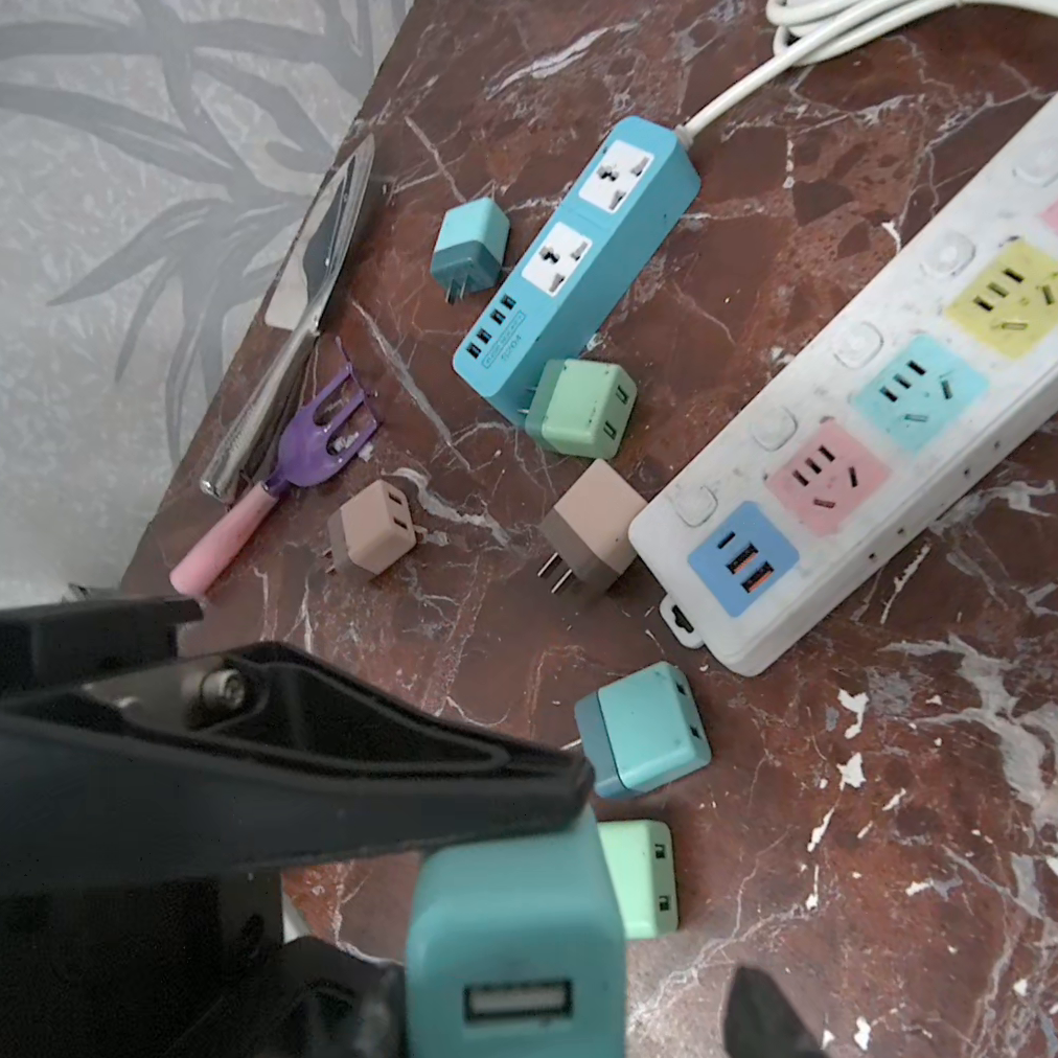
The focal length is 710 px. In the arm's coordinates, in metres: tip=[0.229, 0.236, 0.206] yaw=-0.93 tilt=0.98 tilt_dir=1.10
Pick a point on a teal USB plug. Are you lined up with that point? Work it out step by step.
Teal USB plug: at (640, 731)
Where the gripper would land if lowered straight down: (553, 998)
Gap right in the picture ≈ -0.069 m (measured in the arm's xy plane; from this camera angle, the point appears right of the landing spot)
Gap up in the picture ≈ 0.068 m
Picture right, in the arm's axes = (cos(yaw), sin(yaw)) = (cos(-0.93), sin(-0.93)) = (0.598, -0.802)
Picture up, in the arm's axes = (-sin(yaw), cos(yaw)) = (0.802, 0.598)
Move = gap right × picture right + gap up × picture up = -0.069 × (0.598, -0.802) + 0.068 × (0.802, 0.598) = (0.013, 0.096) m
New position = tip + move = (0.229, 0.236) + (0.013, 0.096) = (0.242, 0.332) m
Length of the move = √(0.013² + 0.096²) = 0.097 m
Lined up (within 0.02 m)? 0.097 ≥ 0.02, so no
